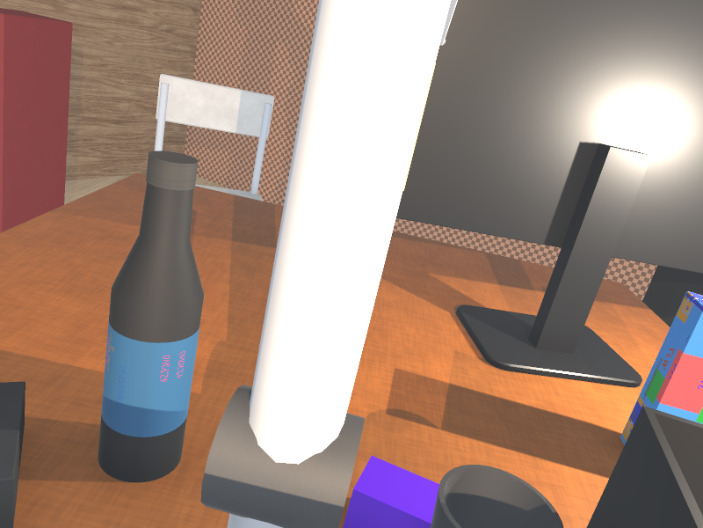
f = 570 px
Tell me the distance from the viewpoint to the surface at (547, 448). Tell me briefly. It's about 561 millimetres away.
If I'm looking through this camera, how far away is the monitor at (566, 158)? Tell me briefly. Close to 690 millimetres.
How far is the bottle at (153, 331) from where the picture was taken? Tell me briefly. Approximately 367 millimetres.
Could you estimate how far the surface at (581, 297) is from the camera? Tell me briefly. That's 733 millimetres.
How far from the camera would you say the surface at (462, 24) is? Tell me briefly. The surface at (462, 24) sits about 619 millimetres away.
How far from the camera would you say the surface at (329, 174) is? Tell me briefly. Around 208 millimetres.
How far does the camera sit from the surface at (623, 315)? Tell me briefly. It's 989 millimetres away.
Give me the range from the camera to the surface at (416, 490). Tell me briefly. About 403 millimetres.
